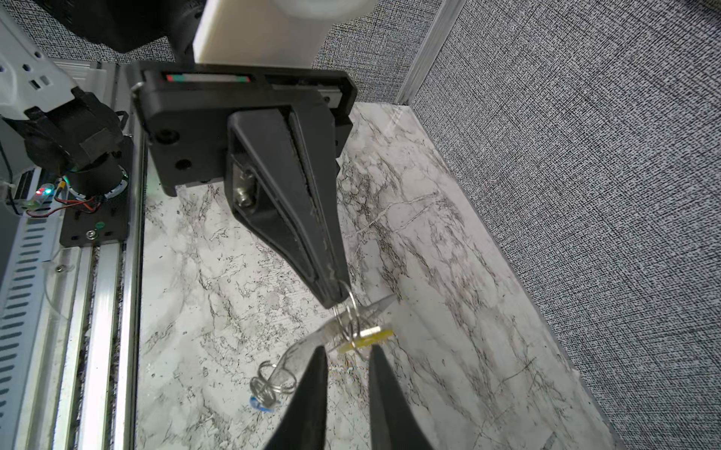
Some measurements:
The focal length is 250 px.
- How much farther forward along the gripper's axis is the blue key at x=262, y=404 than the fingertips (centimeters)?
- 12.3 cm
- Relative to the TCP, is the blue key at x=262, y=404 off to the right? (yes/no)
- No
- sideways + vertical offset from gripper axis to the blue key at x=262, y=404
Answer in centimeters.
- 10.8 cm left, 25.4 cm down
